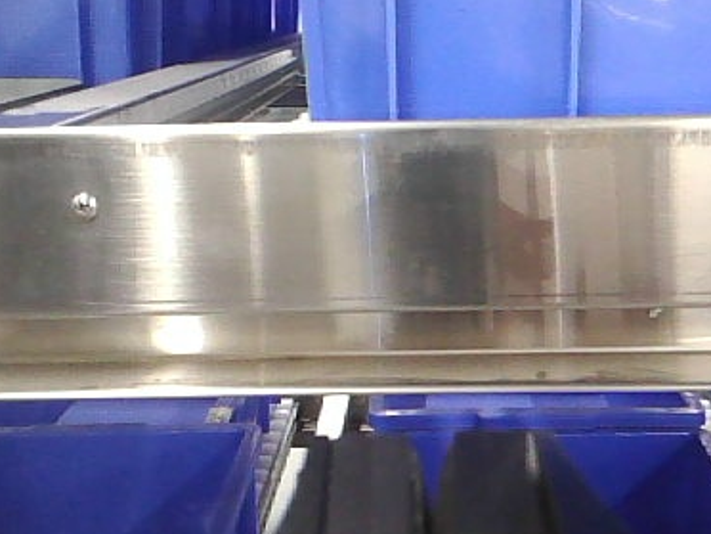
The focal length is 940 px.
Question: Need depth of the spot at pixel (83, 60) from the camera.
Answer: Approx. 23.9 inches.

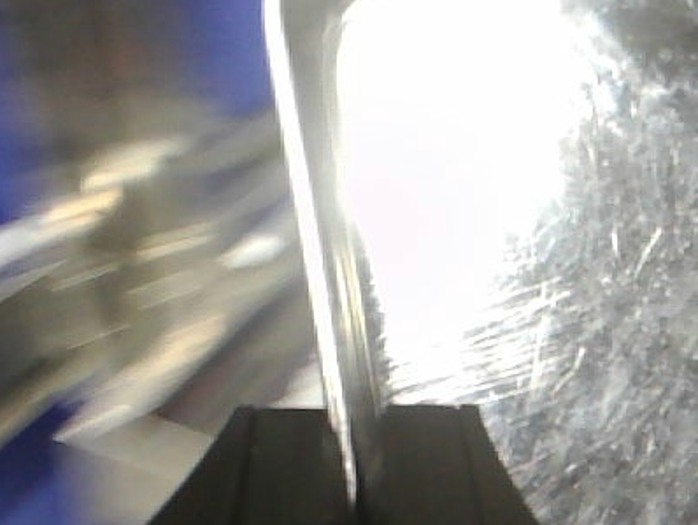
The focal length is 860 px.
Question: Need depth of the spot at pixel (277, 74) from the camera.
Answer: Approx. 6.0 inches.

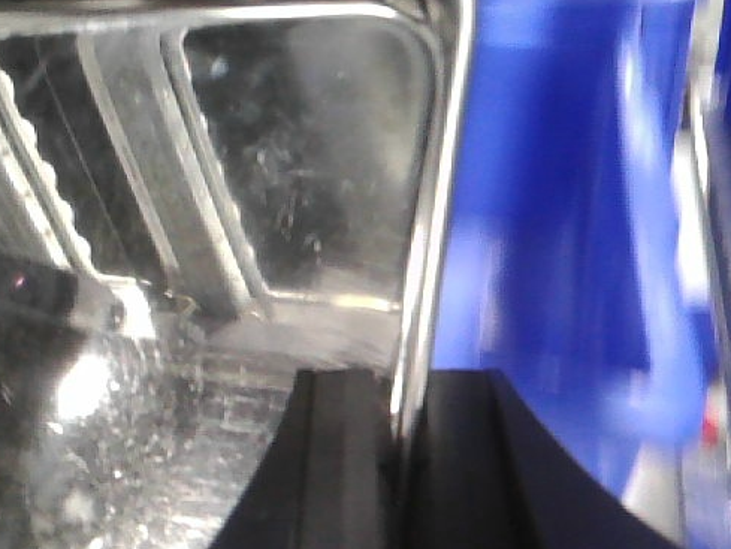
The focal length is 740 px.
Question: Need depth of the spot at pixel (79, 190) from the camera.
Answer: Approx. 10.6 inches.

